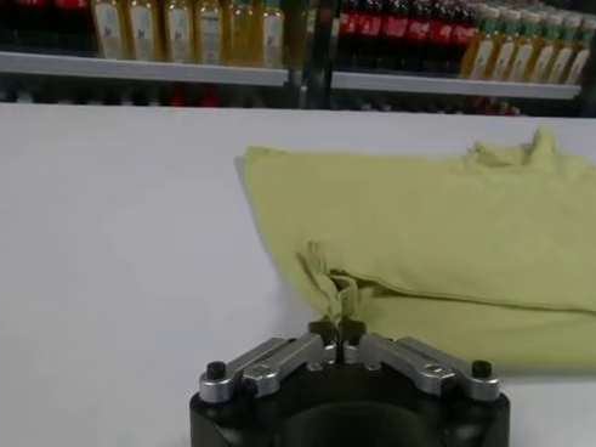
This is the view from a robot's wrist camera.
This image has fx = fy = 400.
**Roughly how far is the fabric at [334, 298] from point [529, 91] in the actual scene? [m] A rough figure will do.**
1.27 m

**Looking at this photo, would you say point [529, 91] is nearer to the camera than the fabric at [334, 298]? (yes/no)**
no

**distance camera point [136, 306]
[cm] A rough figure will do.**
24 cm

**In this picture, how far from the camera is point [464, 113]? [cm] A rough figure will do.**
138 cm

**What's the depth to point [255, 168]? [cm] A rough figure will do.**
39 cm

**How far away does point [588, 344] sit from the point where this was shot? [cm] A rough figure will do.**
25 cm

